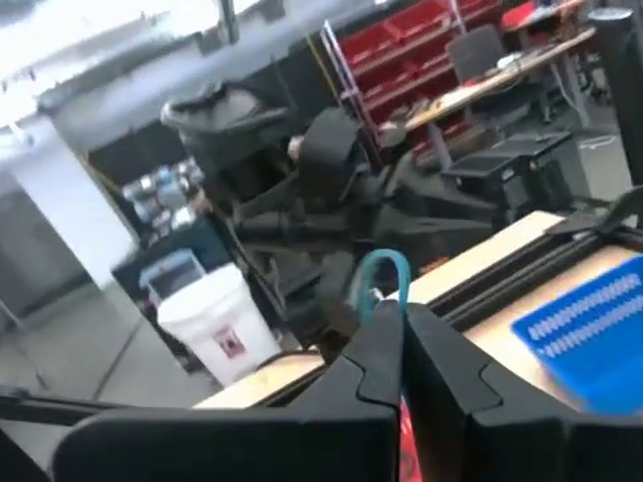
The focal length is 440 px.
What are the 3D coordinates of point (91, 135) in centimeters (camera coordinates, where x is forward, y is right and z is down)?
(399.6, -199.6, -92.0)

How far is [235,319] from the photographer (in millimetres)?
2168

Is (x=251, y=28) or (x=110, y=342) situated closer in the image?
(x=251, y=28)

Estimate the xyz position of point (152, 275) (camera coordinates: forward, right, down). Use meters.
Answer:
(2.375, -0.883, 0.180)

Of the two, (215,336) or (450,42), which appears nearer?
(215,336)

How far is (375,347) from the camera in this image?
0.08 metres

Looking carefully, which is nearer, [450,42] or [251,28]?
[450,42]

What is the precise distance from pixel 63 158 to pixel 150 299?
250.0 cm

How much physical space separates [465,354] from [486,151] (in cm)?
242.1

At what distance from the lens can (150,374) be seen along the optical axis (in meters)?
3.02

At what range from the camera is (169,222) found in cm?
251.7

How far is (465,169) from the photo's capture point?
7.153 ft

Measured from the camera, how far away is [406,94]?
11.777 ft

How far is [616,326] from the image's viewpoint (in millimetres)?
393

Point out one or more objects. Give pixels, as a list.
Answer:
- teal rubber band (383,279)

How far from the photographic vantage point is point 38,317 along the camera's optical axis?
4.64m

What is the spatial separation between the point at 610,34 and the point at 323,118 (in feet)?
5.44

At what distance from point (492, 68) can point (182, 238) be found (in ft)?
8.61
